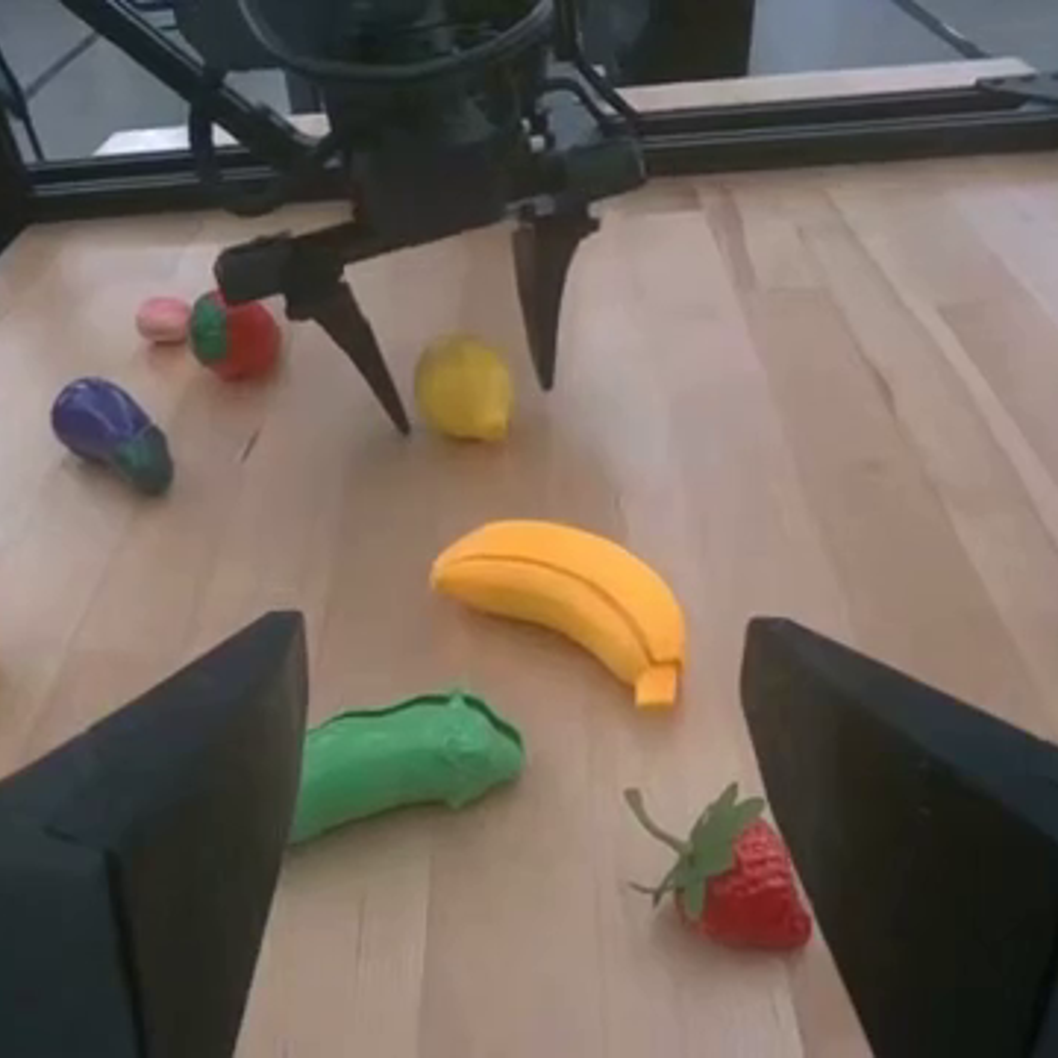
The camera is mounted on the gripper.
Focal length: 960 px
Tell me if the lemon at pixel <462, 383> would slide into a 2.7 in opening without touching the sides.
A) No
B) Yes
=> B
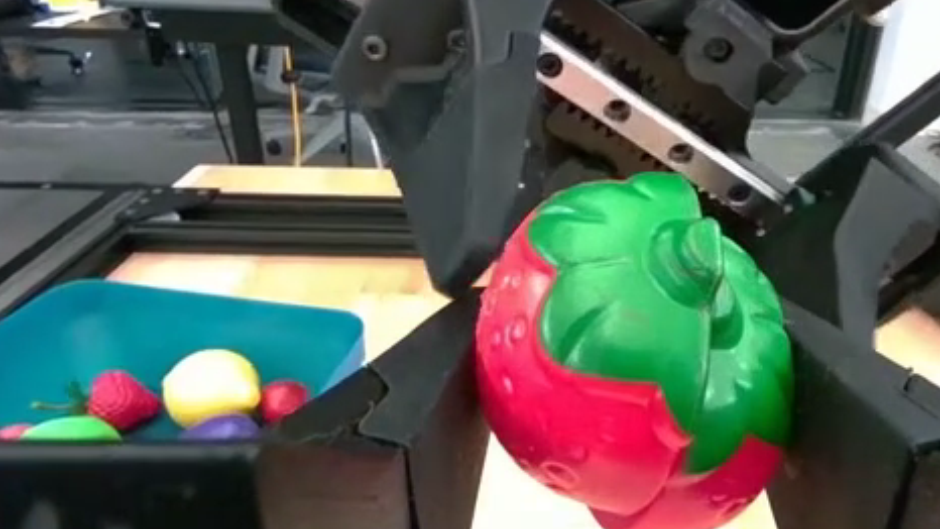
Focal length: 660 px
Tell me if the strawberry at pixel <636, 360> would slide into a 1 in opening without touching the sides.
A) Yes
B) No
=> B
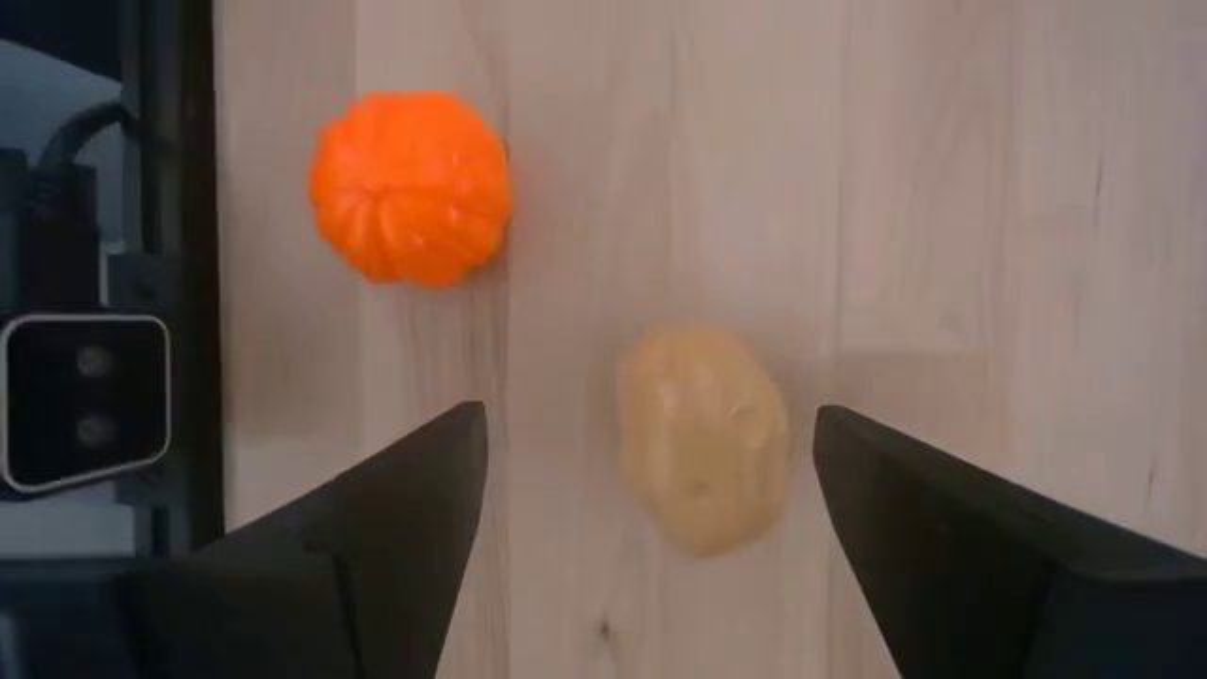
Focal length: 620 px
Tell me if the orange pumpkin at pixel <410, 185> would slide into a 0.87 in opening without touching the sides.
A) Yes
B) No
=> B
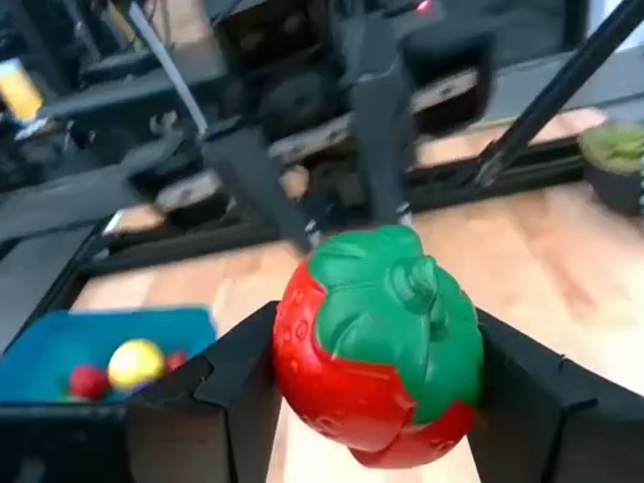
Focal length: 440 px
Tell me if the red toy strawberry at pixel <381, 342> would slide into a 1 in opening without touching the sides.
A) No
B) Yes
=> A
